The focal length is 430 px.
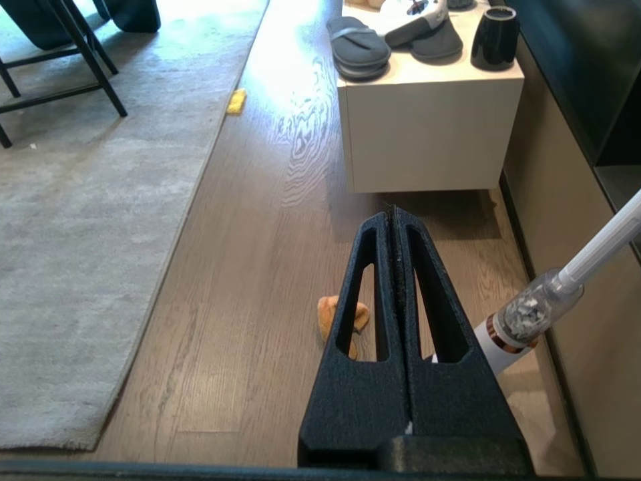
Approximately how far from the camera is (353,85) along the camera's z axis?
2.852 ft

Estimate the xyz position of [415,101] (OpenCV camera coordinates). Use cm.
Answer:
(19.9, -29.2, 88.6)

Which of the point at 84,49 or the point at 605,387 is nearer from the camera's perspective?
the point at 605,387

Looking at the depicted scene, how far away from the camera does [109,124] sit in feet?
5.306

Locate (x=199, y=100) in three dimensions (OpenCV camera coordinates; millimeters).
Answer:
(-461, -537, 1677)

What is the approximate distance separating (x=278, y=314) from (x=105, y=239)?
56.7cm

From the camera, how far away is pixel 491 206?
45.91 inches

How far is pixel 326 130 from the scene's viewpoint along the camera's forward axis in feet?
4.829

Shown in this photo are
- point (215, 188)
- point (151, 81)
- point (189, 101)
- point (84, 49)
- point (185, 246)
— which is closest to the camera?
point (185, 246)

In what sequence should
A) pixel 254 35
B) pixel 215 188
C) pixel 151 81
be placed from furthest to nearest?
pixel 254 35 > pixel 151 81 > pixel 215 188

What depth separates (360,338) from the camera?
3.270 ft

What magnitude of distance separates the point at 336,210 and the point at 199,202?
409mm

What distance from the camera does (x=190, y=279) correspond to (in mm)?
1103

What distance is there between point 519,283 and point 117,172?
49.07 inches

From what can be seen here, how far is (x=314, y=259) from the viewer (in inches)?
43.37

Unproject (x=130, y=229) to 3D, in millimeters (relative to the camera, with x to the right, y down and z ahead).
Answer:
(-530, -32, 1238)

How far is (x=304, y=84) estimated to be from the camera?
1693 mm

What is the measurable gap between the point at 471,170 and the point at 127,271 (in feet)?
2.961

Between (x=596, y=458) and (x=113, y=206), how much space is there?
4.380ft

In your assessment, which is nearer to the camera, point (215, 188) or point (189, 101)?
point (215, 188)

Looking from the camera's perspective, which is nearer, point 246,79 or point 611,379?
point 611,379

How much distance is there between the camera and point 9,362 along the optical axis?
3.269 feet

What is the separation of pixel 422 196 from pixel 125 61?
1.523 m
